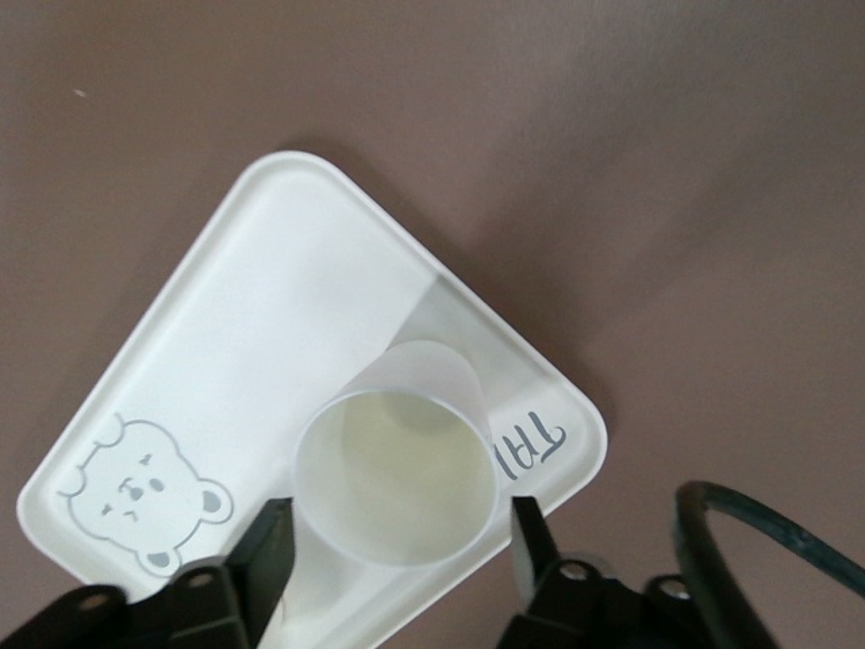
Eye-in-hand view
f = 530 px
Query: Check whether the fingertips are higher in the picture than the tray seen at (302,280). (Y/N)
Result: N
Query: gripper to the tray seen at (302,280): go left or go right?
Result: Left
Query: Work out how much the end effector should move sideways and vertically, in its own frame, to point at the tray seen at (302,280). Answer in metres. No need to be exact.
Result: 0.05 metres left, 0.07 metres up
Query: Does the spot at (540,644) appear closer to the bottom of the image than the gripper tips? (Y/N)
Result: Y
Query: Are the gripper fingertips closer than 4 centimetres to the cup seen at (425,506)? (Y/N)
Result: N
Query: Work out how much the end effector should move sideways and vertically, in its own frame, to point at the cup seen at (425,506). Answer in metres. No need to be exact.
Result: 0.01 metres right, 0.02 metres down
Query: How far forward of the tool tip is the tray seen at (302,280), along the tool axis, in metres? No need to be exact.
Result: ~0.10 metres
